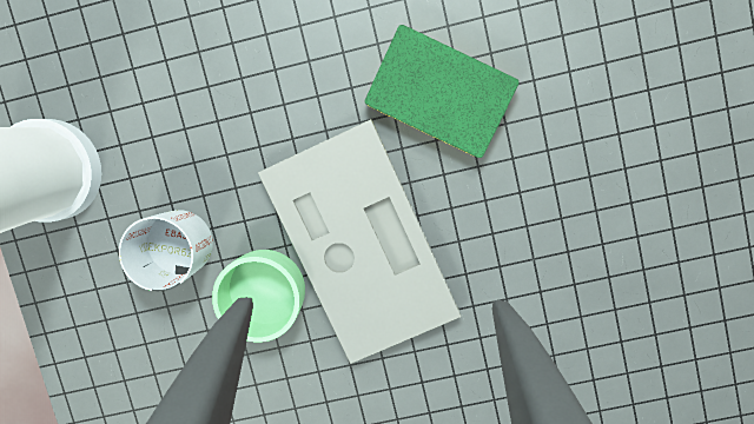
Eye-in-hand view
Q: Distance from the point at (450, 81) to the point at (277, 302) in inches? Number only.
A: 10
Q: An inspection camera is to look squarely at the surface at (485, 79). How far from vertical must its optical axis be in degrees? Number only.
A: 0
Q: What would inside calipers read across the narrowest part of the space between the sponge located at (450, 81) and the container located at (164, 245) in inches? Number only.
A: 7
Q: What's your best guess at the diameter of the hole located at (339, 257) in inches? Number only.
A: 1
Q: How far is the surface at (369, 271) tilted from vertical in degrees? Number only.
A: 90
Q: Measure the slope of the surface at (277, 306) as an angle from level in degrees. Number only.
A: 0
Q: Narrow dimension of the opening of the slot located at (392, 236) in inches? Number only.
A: 1
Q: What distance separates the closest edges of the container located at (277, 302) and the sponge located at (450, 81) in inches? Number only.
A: 6
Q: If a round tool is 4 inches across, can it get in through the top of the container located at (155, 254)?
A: no
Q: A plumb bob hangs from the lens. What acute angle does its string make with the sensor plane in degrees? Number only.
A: 82
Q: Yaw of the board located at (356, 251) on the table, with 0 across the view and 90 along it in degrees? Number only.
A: 65
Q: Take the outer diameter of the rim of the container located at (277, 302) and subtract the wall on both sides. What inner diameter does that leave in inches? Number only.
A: 3
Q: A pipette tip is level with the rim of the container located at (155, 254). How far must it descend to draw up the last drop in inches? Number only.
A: 2
